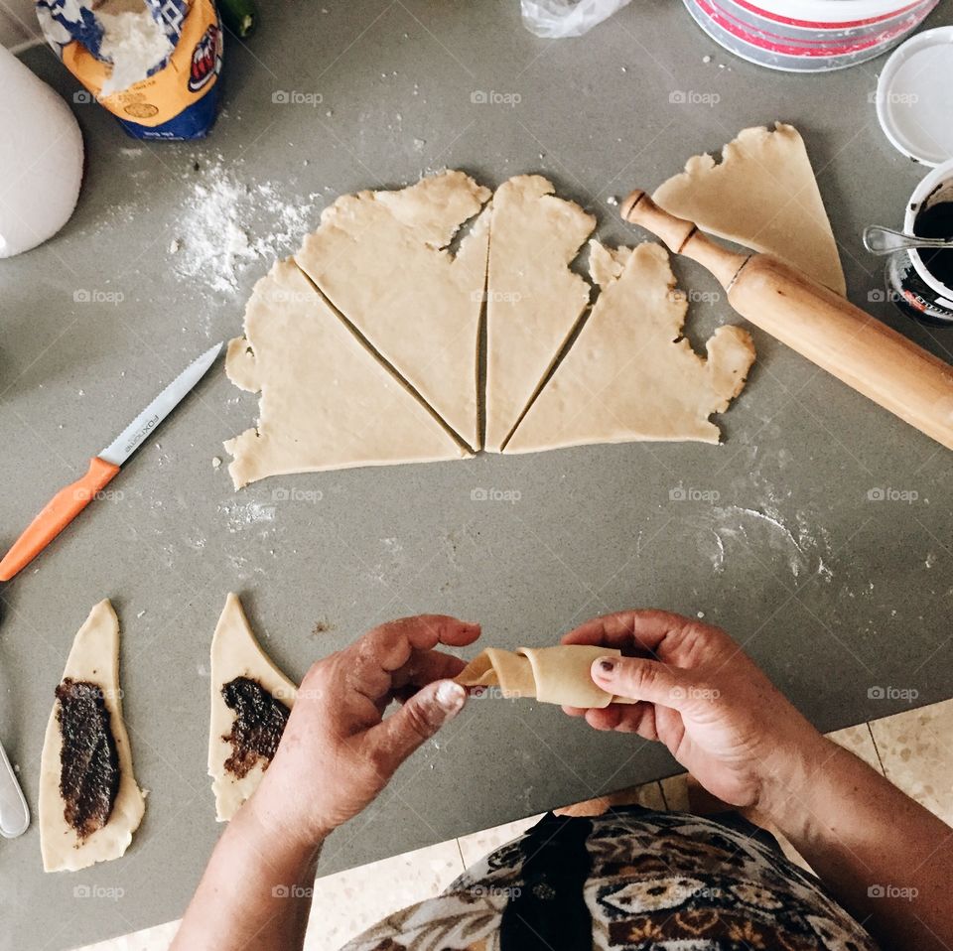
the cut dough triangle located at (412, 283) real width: 102 mm.
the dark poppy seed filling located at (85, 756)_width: 38 mm.
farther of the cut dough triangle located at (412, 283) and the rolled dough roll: The cut dough triangle.
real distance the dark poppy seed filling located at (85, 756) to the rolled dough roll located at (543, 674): 332 mm.
